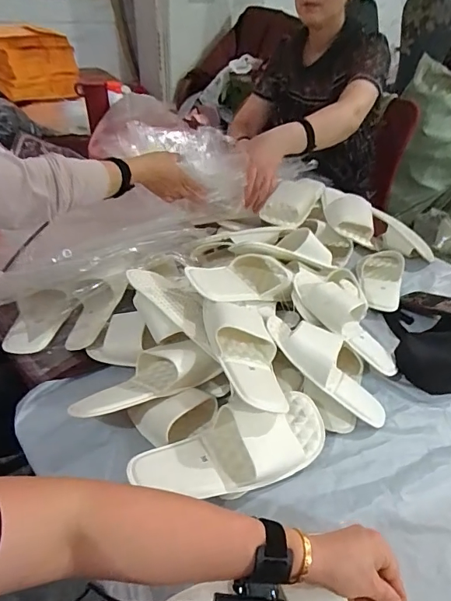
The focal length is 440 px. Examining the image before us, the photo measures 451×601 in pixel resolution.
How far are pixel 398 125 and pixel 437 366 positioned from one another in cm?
95.2

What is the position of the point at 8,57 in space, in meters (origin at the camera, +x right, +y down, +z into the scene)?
(-0.829, -0.918, 1.863)

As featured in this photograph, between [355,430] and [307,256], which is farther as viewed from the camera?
[307,256]

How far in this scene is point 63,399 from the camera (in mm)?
677

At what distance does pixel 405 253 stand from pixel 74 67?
1.561 meters

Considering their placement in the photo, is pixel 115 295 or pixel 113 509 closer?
pixel 113 509

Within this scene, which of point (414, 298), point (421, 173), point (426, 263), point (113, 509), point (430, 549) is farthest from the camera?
point (421, 173)

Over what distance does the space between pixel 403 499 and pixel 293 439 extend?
0.536ft

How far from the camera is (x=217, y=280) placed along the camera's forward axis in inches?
30.29

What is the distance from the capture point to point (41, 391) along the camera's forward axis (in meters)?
0.684

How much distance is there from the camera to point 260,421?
0.561m

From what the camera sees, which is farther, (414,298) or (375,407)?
(414,298)

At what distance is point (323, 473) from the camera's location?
1.886ft

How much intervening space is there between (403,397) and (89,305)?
56.3 cm

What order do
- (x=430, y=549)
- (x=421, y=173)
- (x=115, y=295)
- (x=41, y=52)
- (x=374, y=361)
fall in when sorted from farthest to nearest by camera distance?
(x=421, y=173) → (x=41, y=52) → (x=115, y=295) → (x=374, y=361) → (x=430, y=549)

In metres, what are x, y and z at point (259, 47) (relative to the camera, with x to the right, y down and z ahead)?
(0.171, -1.200, 2.279)

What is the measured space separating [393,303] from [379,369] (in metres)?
0.218

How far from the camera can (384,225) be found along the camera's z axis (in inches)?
42.07

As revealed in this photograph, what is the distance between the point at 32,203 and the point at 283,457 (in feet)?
1.677

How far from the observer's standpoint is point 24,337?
768mm

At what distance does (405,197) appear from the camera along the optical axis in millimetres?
2160

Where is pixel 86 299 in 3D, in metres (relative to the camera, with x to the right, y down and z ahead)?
(-0.244, 0.004, 0.792)

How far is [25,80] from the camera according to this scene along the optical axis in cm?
180.7
